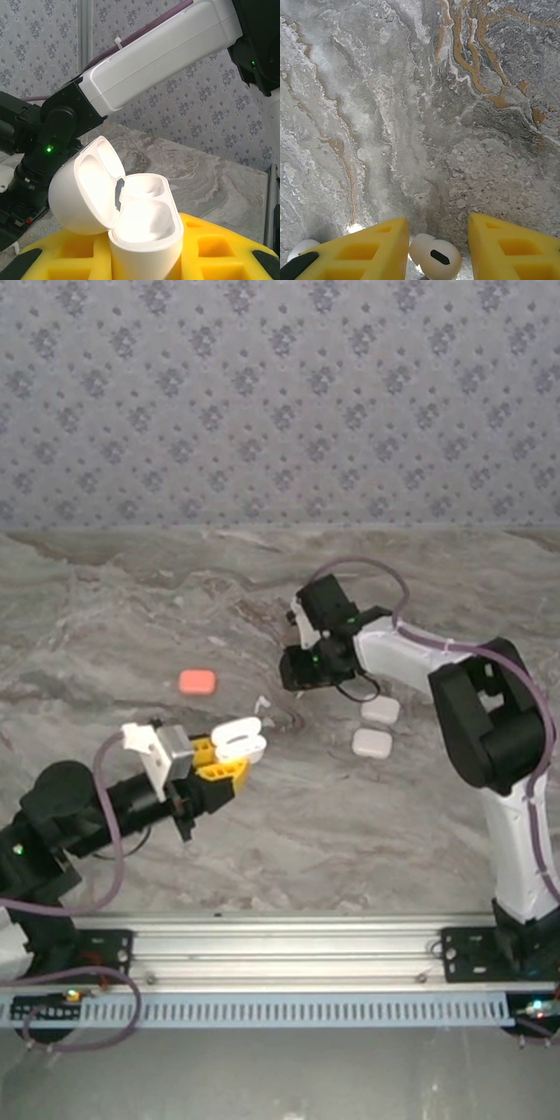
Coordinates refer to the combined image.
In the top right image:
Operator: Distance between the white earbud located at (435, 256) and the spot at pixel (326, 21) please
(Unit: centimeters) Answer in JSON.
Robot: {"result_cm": 12}
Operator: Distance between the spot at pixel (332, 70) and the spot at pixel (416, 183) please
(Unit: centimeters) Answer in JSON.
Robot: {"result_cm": 7}
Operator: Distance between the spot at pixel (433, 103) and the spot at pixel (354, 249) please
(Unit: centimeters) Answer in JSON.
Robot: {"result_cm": 6}
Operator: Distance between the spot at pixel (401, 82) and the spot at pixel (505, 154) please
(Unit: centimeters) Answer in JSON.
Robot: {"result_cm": 5}
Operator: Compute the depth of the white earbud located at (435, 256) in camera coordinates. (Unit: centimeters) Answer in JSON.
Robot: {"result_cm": 9}
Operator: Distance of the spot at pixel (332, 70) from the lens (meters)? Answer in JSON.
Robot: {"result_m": 0.11}
